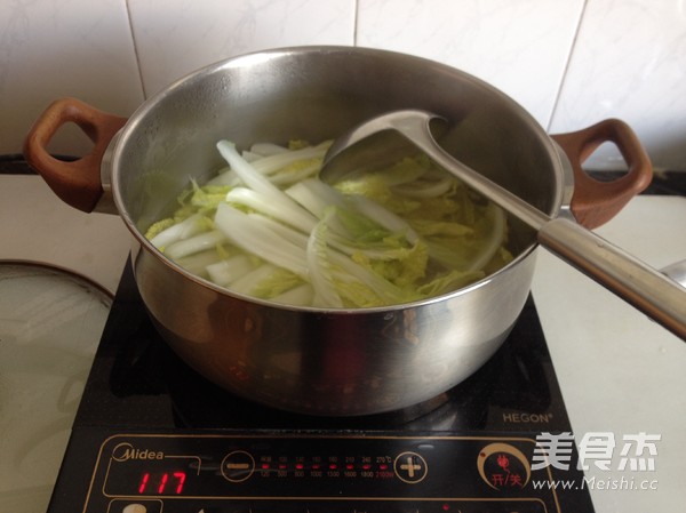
**Estimate the brown pot handle at [79, 170]'s real width, not how big it looks in the image. Use centimetres.**
4.8 cm

**Give me a length estimate for the digital display at [161, 483]. Use centimetres.**
2.5 cm

